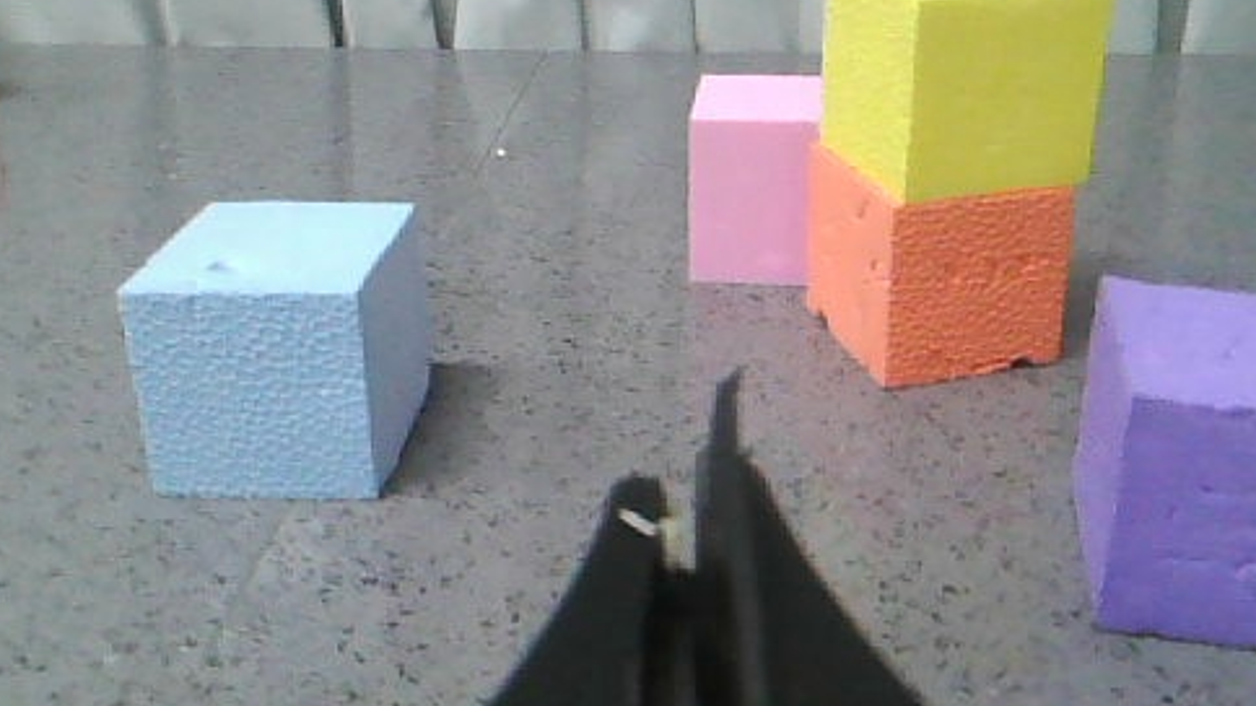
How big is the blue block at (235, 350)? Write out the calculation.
Physical size ~ 8.4 cm
Opposite edges: (128, 350), (429, 350)
Size in the image = 429 - 128 = 301 px
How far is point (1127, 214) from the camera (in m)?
0.523
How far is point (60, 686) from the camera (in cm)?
27.2
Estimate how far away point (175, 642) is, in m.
0.285
